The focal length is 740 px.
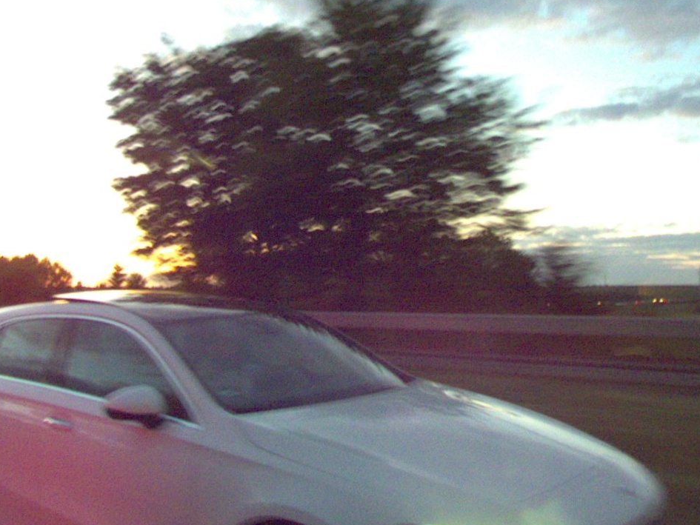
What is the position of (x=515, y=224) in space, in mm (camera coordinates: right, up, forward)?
(4721, 1053, 22144)

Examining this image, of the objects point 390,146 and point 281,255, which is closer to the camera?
point 390,146

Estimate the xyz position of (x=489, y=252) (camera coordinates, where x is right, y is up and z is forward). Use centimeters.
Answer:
(476, 31, 2650)

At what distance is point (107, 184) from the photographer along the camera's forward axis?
29587 mm

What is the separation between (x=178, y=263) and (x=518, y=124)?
14339 mm

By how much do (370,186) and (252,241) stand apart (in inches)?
254

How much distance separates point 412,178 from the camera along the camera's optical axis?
20.4 metres

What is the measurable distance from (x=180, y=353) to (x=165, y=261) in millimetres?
26281

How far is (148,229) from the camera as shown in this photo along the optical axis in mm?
27164

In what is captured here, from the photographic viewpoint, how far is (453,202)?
21.5 meters

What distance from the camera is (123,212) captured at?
2819 centimetres

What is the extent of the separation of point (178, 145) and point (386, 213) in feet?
35.3

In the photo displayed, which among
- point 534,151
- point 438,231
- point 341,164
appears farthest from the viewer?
point 534,151

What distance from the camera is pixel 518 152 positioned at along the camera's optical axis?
74.8ft

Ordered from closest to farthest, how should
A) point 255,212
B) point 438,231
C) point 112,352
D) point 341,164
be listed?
point 112,352
point 341,164
point 438,231
point 255,212

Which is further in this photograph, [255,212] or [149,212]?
[149,212]

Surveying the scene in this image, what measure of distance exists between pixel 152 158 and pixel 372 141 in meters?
7.61

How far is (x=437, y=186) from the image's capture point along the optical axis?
68.0ft

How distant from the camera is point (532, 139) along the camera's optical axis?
890 inches

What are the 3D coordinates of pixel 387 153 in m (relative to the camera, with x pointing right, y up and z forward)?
(1.01, 2.99, 21.22)

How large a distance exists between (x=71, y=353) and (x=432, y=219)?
16284 millimetres

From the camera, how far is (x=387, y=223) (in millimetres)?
22460

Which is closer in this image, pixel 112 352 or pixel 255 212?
pixel 112 352
